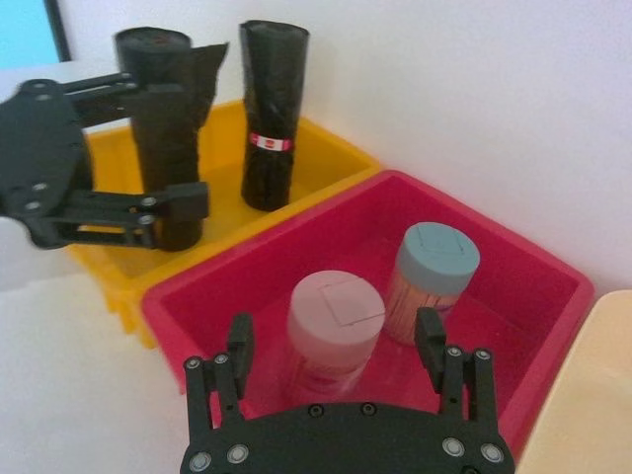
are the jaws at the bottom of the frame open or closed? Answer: Open, spread apart
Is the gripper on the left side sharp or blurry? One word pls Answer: Blurry
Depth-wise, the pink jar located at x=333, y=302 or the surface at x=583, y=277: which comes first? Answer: the pink jar located at x=333, y=302
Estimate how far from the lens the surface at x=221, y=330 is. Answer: around 10.3 inches
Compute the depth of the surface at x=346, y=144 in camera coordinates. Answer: around 14.4 inches
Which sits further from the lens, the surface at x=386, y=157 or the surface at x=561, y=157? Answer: the surface at x=386, y=157
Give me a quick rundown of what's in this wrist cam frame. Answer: Two open bins, one yellow and one red, sit on a white surface against a pale wall. The yellow bin holds two black rolls, with another black gripper at the one on the left, and the red bin holds two lidded containers, one pink-topped and one blue-grey-topped. The camera's own black gripper fingers are at the bottom, and part of a beige object shows at the right edge.
